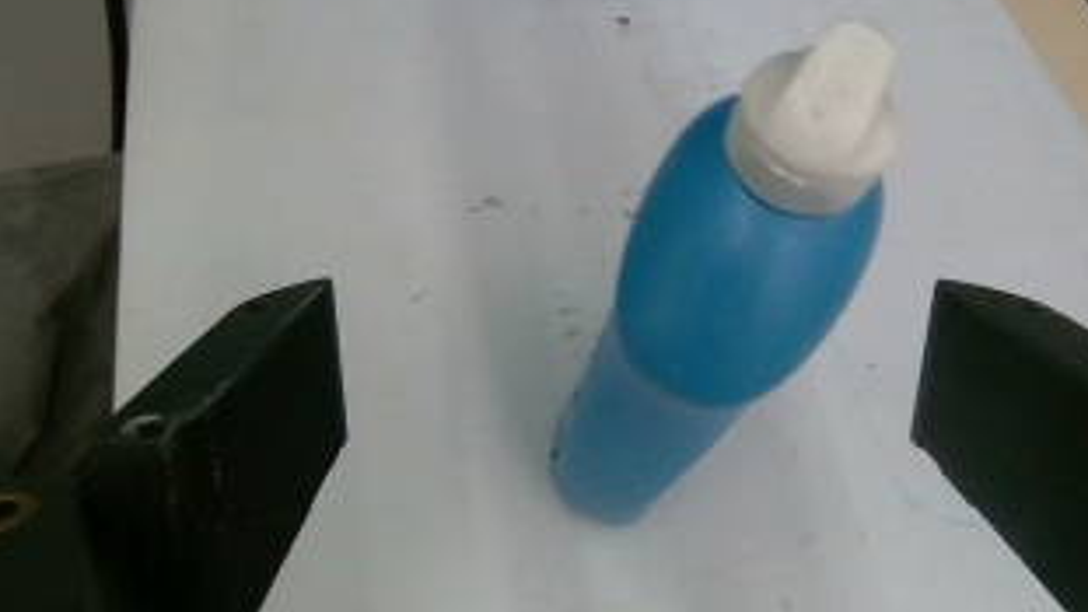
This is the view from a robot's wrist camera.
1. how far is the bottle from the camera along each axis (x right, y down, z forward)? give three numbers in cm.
(4.0, -0.9, 15.6)
